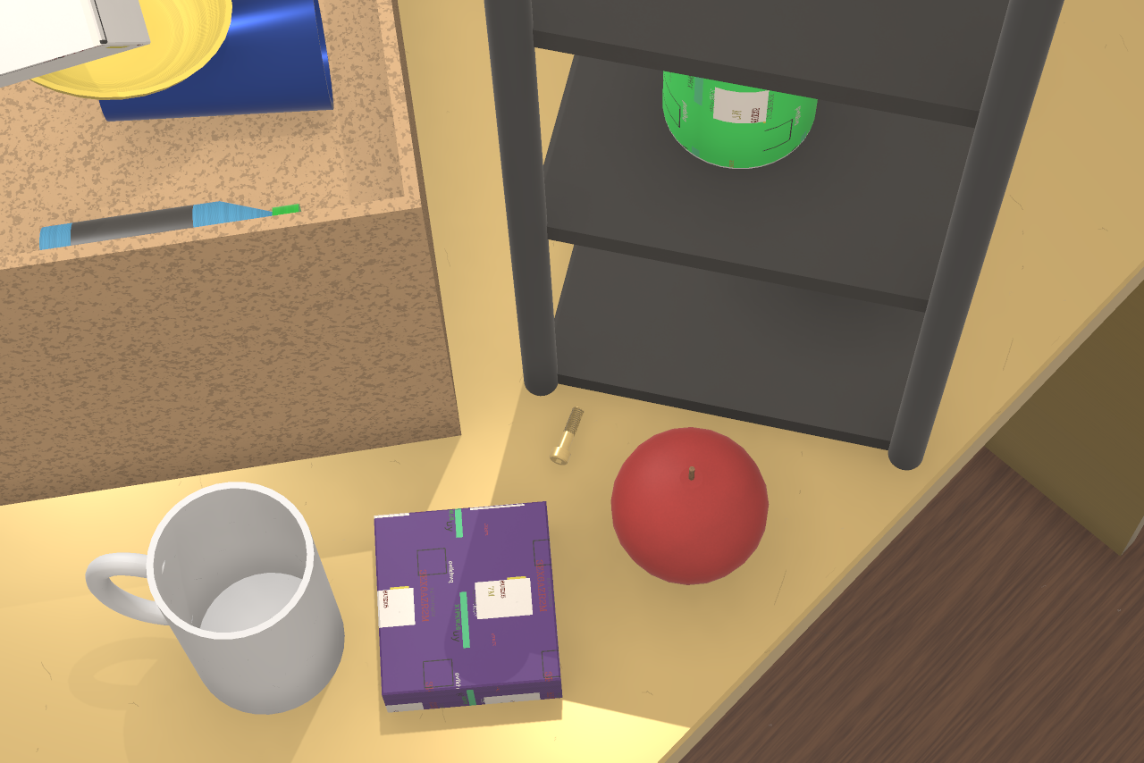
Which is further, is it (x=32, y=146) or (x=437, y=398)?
(x=32, y=146)

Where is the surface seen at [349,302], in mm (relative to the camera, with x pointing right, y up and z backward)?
(-93, 33, -905)

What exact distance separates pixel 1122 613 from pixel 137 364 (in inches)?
48.31

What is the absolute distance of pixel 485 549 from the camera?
98.7 centimetres

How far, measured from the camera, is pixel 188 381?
37.29 inches

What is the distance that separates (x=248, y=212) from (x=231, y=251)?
0.672 ft

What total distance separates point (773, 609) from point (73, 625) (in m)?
0.325

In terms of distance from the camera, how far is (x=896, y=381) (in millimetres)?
1037

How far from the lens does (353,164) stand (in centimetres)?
110.6

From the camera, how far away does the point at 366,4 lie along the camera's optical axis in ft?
3.767

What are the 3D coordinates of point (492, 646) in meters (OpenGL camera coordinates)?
(-0.036, -0.119, -0.967)

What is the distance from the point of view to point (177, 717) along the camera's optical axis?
3.235ft

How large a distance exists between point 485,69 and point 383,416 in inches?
8.72

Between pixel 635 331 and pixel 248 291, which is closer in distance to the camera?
pixel 248 291

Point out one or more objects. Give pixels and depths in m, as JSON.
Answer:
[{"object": "bolt", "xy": [567, 438], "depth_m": 1.033}, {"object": "mug", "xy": [236, 586], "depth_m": 1.008}]

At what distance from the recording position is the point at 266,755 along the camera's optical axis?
0.978 m

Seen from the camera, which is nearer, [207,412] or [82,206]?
[207,412]

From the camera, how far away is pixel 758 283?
3.483 feet
